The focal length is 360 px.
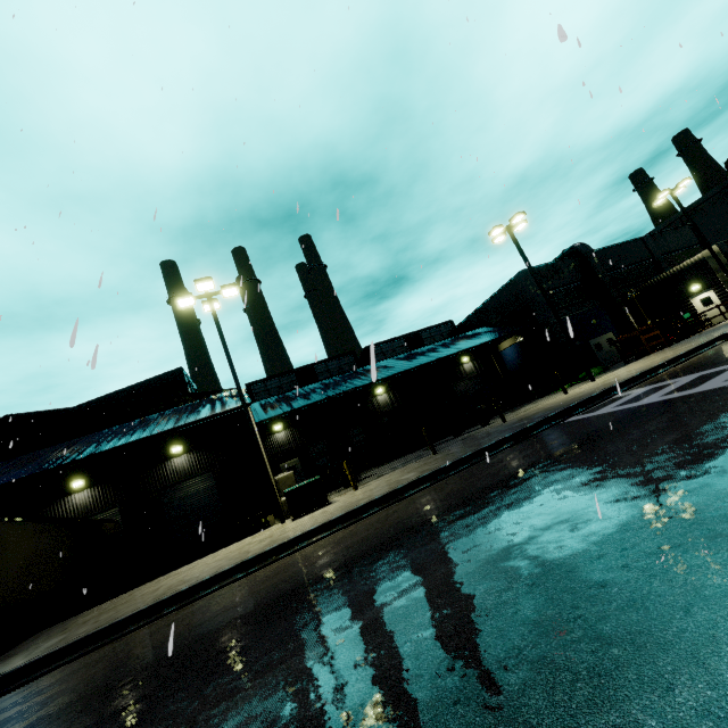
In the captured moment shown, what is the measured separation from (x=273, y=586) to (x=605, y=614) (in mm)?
5760

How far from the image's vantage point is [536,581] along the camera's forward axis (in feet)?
10.5

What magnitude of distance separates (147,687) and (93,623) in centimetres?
633

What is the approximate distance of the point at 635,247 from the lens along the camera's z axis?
3575 centimetres

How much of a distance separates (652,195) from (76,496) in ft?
287

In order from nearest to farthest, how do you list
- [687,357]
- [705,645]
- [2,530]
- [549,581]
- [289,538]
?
[705,645], [549,581], [289,538], [2,530], [687,357]

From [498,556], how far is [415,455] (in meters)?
17.9

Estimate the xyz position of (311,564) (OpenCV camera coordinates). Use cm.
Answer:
(-102, 387, 702)

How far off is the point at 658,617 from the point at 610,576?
0.62 meters

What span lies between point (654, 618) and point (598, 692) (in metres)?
0.67

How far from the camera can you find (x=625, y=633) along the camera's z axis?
225 cm

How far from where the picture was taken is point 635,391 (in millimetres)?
11719

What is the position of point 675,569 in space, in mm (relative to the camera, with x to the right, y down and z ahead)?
(2250, 1485, 2633)

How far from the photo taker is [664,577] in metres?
2.59

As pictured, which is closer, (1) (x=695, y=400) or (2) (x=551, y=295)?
(1) (x=695, y=400)

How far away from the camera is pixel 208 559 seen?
1211cm

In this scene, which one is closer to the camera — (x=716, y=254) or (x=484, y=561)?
(x=484, y=561)

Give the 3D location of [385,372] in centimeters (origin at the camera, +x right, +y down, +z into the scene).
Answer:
(161, 65, 2784)

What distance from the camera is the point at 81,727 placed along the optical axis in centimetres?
410

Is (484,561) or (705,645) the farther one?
(484,561)

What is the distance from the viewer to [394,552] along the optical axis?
5676 millimetres

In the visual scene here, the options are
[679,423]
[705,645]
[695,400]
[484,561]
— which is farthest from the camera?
[695,400]

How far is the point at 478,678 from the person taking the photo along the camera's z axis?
2.38m
